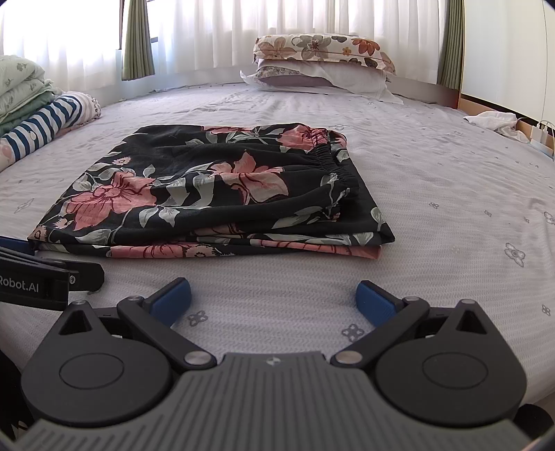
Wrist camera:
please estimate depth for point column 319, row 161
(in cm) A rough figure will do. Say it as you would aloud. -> Twenty-five centimetres.
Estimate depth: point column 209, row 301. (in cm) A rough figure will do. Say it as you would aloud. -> Fourteen centimetres.
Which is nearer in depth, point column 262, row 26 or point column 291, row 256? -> Point column 291, row 256.
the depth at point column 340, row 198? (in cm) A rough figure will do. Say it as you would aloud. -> Nineteen centimetres.
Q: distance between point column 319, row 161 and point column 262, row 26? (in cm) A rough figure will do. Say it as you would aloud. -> One hundred sixty centimetres.
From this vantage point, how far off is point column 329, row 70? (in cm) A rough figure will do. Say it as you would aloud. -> One hundred seven centimetres.
